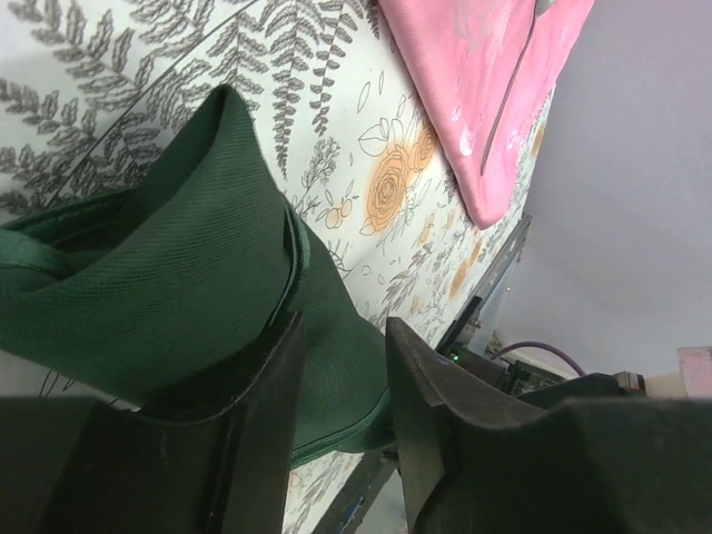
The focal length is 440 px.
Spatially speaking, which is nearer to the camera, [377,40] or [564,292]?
[377,40]

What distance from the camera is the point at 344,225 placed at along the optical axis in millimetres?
194

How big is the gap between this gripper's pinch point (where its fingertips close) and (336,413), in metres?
0.05

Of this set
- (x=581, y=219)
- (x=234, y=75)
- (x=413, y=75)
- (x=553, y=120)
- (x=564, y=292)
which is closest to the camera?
(x=234, y=75)

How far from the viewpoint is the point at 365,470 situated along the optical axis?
378mm

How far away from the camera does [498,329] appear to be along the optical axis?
0.78 metres

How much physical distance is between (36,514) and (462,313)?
49.7cm

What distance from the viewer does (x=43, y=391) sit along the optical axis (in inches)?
3.99

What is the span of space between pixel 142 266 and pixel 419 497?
2.67 inches

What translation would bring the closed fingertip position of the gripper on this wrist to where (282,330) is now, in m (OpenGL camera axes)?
(-0.017, 0.001, 0.027)

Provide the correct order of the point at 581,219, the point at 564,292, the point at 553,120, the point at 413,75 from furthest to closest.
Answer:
the point at 564,292, the point at 581,219, the point at 553,120, the point at 413,75

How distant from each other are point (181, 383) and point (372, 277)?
0.490 ft

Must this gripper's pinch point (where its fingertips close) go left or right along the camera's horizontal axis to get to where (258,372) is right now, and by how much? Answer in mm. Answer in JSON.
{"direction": "left", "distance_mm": 17}

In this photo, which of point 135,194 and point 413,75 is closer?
point 135,194

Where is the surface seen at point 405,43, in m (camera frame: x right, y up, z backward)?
(0.023, 0.090, -0.172)

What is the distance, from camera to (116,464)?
3.8 centimetres

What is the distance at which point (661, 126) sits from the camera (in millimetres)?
472

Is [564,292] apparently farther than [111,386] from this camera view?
Yes

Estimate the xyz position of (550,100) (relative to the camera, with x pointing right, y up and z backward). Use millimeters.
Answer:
(231, 194, -493)

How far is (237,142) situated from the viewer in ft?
0.29

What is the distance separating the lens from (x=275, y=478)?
100mm

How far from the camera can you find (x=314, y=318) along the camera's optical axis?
0.509ft

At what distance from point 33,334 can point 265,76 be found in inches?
3.50

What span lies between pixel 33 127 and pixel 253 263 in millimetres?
50

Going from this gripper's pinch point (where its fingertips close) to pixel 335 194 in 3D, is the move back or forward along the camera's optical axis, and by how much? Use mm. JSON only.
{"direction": "forward", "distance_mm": 29}

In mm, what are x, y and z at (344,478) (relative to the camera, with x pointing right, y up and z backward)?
(-2, -160, -335)
